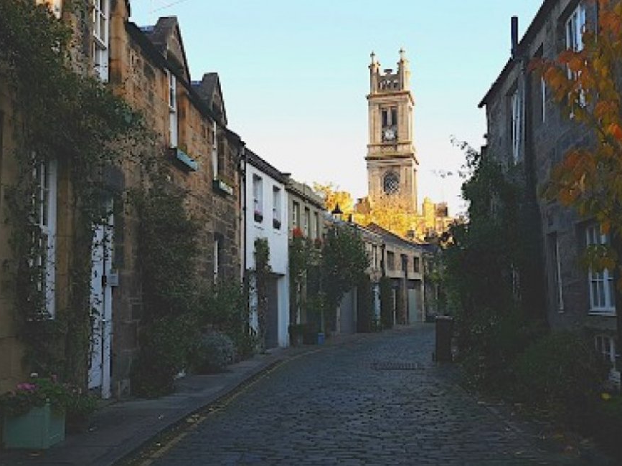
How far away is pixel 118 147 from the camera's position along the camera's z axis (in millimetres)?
11006

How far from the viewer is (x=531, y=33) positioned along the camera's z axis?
13299mm

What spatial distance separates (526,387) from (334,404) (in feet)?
9.24

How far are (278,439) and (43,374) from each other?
2.75 metres

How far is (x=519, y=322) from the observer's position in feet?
42.0

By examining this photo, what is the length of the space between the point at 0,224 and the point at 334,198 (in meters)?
59.7

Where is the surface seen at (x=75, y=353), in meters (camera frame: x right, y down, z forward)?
(-2.89, 1.48, 9.01)

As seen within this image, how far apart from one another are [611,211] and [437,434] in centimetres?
398

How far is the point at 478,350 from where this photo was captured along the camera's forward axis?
42.9 ft

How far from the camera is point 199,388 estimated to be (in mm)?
12726

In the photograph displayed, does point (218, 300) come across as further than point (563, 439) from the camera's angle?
Yes

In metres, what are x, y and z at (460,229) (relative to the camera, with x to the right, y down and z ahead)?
(2.95, -0.06, 14.53)

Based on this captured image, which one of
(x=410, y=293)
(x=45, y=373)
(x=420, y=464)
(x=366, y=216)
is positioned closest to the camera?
(x=420, y=464)

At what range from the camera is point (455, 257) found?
14.4 meters

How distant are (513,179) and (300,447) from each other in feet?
28.6

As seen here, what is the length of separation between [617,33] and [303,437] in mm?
5412

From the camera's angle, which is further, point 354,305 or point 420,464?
point 354,305

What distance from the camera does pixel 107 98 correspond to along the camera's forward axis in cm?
893

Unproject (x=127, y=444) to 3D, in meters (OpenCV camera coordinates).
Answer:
(-1.91, 2.19, 7.62)

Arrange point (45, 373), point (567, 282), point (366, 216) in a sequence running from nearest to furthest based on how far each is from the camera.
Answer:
point (45, 373) < point (567, 282) < point (366, 216)

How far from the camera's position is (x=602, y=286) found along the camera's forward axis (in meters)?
10.4

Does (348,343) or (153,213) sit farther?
(348,343)

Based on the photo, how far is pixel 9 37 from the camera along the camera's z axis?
6780 mm
